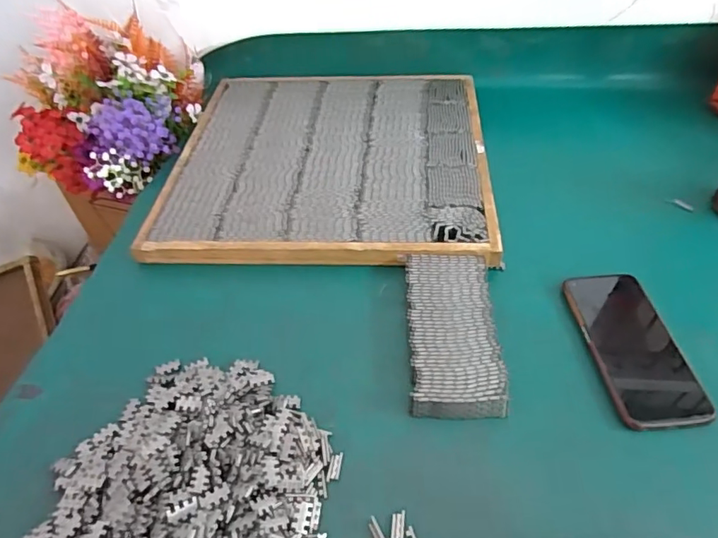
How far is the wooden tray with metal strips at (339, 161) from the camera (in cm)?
69.8
